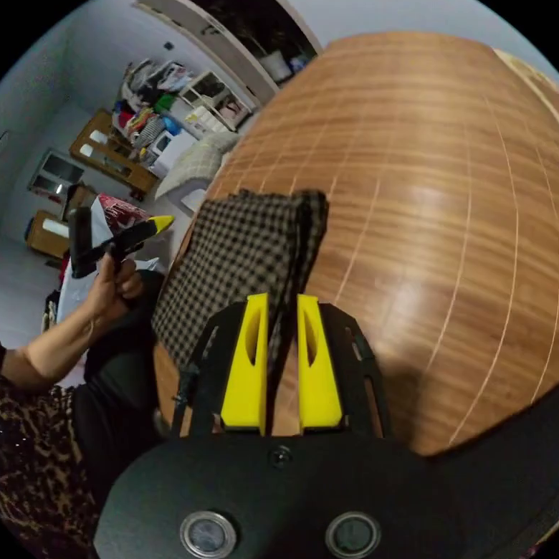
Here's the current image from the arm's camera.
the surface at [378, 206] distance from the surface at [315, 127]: 29.1 cm
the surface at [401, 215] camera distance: 24.6 cm
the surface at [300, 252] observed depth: 28.9 cm
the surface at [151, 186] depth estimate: 397.8 cm
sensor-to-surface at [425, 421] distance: 15.3 cm
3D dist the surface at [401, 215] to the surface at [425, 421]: 26.8 cm
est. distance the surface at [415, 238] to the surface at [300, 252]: 16.1 cm
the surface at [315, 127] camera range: 40.4 cm
